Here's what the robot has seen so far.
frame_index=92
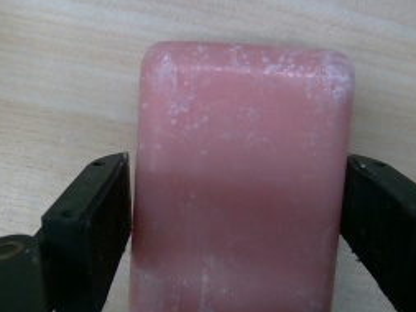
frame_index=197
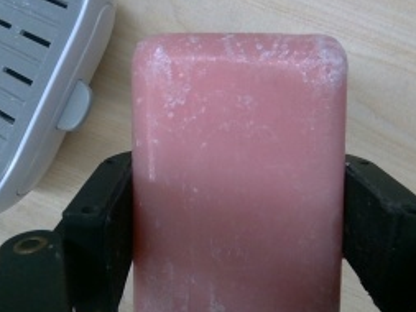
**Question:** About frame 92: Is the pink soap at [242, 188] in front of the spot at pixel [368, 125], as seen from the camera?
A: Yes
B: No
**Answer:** A

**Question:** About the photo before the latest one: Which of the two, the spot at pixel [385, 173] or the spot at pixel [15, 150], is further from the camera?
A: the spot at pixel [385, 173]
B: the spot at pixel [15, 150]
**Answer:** B

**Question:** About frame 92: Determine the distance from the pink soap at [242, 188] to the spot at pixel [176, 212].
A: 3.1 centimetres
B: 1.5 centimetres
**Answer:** B

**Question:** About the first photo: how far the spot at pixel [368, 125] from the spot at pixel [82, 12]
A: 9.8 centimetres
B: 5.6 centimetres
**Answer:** A

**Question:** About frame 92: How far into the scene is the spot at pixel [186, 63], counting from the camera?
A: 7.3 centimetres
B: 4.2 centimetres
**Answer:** A

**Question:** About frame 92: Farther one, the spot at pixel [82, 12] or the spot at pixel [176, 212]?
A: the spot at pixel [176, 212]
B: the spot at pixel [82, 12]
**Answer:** B

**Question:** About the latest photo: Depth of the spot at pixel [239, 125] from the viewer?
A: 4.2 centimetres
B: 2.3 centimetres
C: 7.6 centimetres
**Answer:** C

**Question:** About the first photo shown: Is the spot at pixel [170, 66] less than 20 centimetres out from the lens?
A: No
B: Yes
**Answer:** B

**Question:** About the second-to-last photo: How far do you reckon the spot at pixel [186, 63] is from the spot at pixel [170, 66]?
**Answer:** 0.3 centimetres

